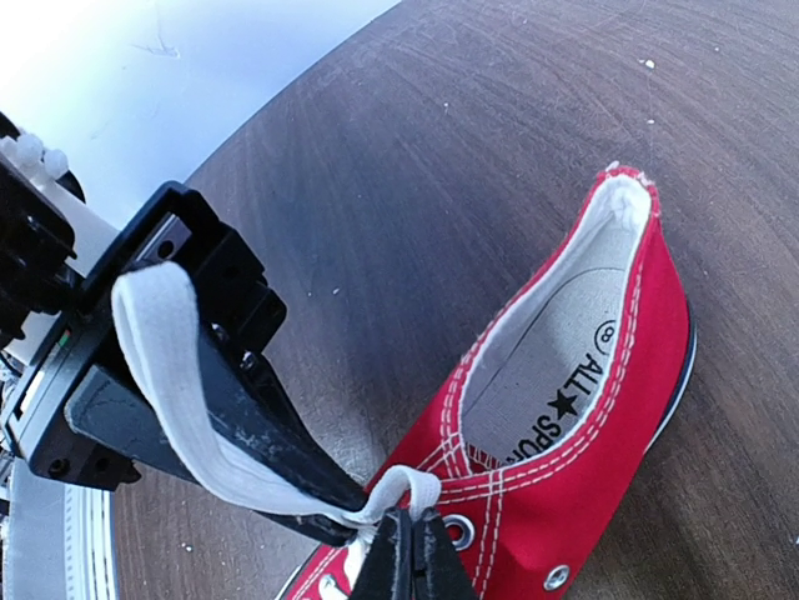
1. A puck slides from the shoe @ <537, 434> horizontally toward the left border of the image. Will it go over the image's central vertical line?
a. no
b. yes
b.
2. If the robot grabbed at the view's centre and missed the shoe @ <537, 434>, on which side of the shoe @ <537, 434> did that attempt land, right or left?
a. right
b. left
b.
